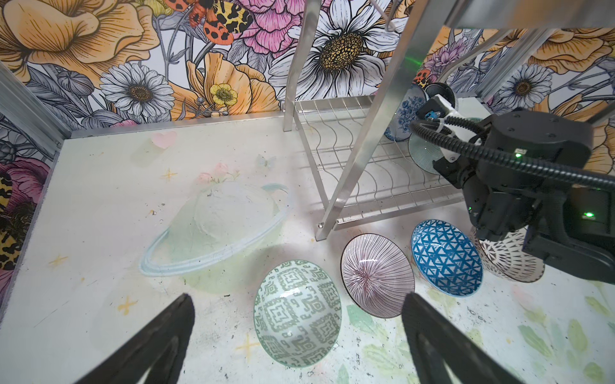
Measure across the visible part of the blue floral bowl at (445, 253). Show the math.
Real size ≈ 9.6 cm
Edge pixels: (426, 278), (467, 237)
Size in the image = √((467 - 426)² + (278 - 237)²) = 58 px
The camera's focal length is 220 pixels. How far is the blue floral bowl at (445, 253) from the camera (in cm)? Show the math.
Depth = focal length · real size / size in the image = 220 · 9.6 / 58 = 36.4 cm
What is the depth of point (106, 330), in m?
0.299
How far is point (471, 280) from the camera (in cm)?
34.3
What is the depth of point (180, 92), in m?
0.481
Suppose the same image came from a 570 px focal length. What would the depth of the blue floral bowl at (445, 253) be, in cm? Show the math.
Depth = focal length · real size / size in the image = 570 · 9.6 / 58 = 94.3 cm
